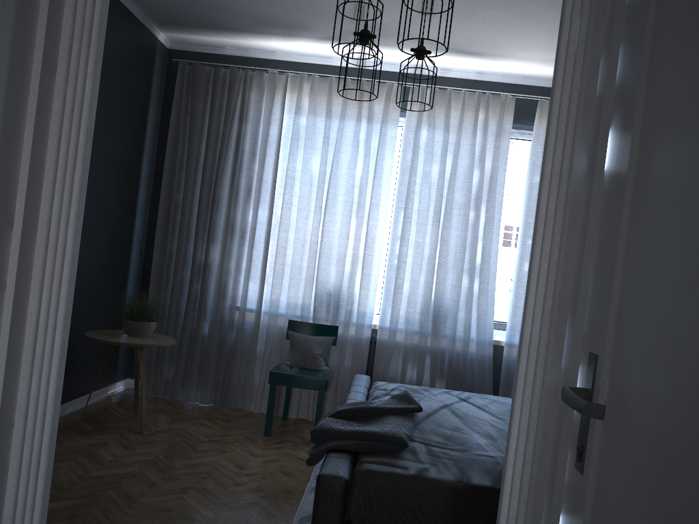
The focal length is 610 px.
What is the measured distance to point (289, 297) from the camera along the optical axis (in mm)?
4877

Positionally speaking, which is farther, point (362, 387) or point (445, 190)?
point (445, 190)

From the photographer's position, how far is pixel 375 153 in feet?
16.0

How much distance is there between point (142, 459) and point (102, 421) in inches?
31.9

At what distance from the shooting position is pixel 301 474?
3.63 m

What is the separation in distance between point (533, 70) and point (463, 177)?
1.01 meters

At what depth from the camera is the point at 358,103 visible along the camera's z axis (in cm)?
487

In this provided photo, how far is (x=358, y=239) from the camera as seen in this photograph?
4.82 metres

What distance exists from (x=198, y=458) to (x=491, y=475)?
2089 millimetres

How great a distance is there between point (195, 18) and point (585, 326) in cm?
431

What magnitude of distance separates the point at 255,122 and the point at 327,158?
67 cm

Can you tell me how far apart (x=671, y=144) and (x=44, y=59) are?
1.16 m

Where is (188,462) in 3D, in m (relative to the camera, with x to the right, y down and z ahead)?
(-0.96, 1.13, 3.60)

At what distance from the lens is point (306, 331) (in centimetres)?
481

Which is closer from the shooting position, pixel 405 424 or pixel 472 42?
pixel 405 424

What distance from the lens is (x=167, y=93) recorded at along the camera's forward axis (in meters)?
5.22

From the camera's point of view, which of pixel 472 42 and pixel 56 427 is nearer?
pixel 56 427

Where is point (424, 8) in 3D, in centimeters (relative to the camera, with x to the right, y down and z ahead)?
(32, -110, 253)

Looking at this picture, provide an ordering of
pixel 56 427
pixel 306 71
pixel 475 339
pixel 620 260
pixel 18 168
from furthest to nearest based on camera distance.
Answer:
1. pixel 306 71
2. pixel 475 339
3. pixel 56 427
4. pixel 18 168
5. pixel 620 260

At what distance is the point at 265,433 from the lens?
4.31 meters

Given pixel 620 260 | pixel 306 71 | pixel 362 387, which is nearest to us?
pixel 620 260

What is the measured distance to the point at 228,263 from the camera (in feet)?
16.3

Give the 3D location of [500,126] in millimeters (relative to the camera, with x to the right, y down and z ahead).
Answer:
(1182, -1140, 4751)
